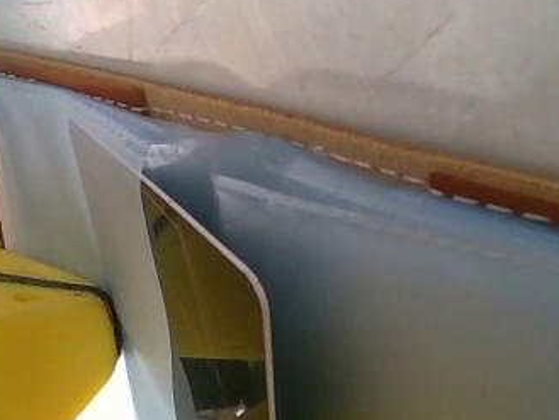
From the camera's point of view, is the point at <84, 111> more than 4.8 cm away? yes
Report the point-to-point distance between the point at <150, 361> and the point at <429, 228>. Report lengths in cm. 6.2 cm
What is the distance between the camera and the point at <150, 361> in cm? 10.9 cm
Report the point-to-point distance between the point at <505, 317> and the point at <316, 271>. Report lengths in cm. 2.0 cm
